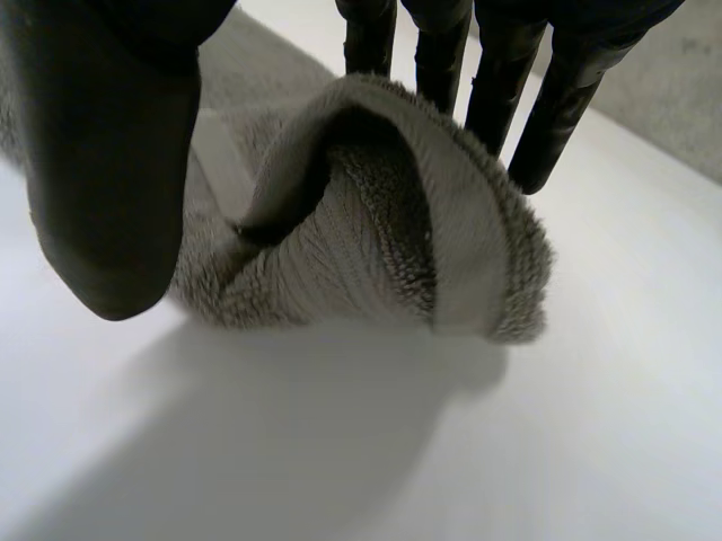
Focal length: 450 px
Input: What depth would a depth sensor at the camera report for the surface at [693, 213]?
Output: around 42.6 centimetres
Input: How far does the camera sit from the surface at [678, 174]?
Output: around 51.4 centimetres
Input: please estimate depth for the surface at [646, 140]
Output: around 56.6 centimetres
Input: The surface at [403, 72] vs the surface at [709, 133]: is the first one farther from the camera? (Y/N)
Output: N
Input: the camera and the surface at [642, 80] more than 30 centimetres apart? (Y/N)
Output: Y
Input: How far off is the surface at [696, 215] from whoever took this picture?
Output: around 42.6 centimetres
